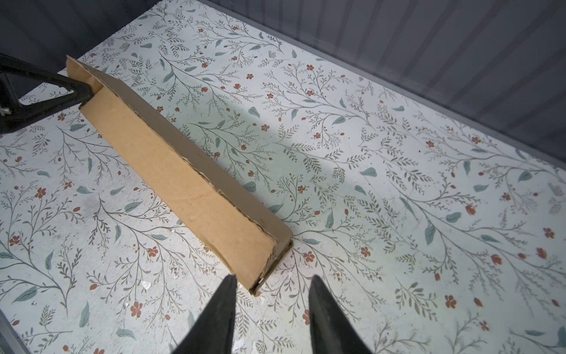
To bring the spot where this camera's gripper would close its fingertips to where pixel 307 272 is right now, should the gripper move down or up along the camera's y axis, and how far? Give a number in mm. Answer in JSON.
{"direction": "down", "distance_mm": 94}

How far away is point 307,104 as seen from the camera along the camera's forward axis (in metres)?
0.434

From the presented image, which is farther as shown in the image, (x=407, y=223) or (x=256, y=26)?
(x=256, y=26)

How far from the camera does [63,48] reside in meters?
0.497

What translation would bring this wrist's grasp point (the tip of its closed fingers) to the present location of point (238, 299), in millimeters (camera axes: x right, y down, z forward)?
(-48, 126, 199)

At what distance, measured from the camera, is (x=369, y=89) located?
0.449 metres

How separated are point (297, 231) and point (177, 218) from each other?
0.204 m

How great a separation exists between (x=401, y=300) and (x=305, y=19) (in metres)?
0.580

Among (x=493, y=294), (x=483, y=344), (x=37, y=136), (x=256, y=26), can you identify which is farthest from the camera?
(x=256, y=26)

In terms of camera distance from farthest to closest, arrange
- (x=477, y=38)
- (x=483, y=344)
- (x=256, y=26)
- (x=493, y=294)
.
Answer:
(x=256, y=26) > (x=477, y=38) > (x=493, y=294) > (x=483, y=344)

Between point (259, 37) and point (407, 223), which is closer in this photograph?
point (407, 223)

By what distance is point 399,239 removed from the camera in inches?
12.71

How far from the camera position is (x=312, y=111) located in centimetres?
42.7

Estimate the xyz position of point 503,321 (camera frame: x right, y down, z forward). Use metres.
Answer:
(0.324, 0.195, 0.279)

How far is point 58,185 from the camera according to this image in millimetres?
365

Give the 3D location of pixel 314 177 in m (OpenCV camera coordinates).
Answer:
(0.078, 0.010, 0.367)

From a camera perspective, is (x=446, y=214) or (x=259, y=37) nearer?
(x=446, y=214)

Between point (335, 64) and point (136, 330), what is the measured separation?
605 mm

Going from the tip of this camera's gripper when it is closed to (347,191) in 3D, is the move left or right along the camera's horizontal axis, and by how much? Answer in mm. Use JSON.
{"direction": "right", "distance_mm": 136}

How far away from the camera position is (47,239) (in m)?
0.328

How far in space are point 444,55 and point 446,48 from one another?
1.1cm

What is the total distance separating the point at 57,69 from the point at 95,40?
0.383 ft

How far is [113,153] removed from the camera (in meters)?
0.391

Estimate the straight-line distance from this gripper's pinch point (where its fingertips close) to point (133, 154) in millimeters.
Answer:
196

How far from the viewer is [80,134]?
1.342 feet

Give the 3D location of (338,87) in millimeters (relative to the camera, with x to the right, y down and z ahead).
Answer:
(150, -180, 452)

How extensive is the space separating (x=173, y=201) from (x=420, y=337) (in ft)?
1.187
